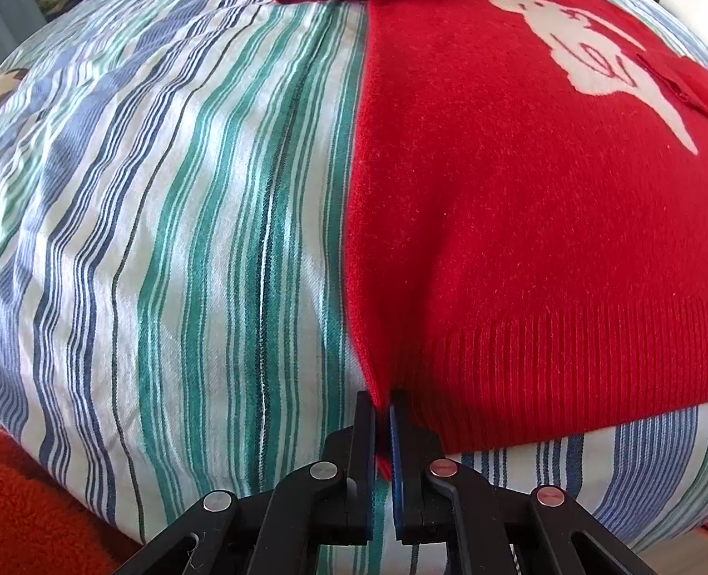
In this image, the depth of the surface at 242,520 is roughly 59 mm.
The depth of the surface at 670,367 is 84 mm.
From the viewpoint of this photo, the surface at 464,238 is 111 mm away.
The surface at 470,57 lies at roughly 136 mm from the camera.
